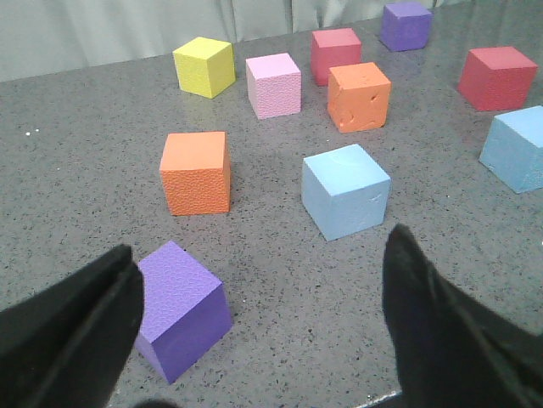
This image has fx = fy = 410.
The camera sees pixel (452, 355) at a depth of 8.1 cm.
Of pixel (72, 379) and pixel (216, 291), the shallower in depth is pixel (72, 379).
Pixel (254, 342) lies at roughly 31.9 cm from the camera.
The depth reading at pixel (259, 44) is 74.5 cm.
